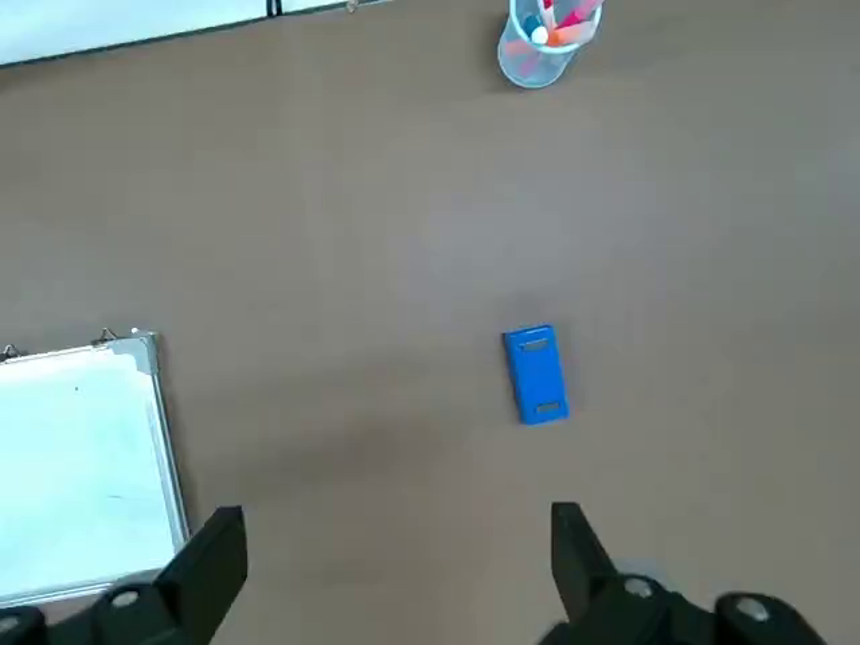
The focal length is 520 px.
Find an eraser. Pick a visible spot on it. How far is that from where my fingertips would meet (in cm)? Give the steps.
Where the fingertips would meet: pixel (403, 507), depth ≈ 15.6 cm
Eraser: pixel (536, 375), depth ≈ 58.8 cm
Forward = object depth − fingertip depth = 58.8 − 15.6 = 43.2 cm
Right of the fingertips ≈ 12.7 cm
Down from the fingertips ≈ 0.3 cm
Total distance = √(forward² + right² + down²) = √(43.2² + 12.7² + 0.3²) = 45.0 cm
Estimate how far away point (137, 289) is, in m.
0.609
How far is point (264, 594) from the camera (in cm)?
63.3
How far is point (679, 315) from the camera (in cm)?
61.5
